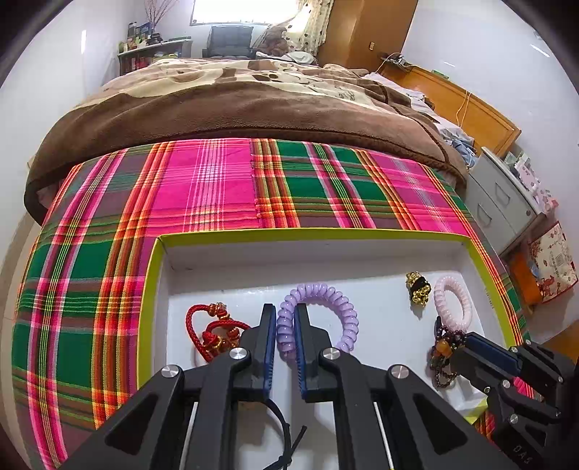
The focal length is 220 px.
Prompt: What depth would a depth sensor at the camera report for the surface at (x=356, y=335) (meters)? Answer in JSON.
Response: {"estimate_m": 0.127}

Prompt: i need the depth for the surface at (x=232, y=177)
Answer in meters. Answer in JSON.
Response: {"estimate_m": 0.203}

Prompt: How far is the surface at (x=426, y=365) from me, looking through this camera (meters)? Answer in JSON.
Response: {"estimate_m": 0.124}

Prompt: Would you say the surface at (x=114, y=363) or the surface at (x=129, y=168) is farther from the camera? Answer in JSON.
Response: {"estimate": "surface at (x=129, y=168)"}

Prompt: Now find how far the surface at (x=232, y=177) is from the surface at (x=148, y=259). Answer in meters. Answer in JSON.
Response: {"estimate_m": 0.111}

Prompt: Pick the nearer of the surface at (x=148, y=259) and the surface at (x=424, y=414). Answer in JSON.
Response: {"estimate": "surface at (x=424, y=414)"}

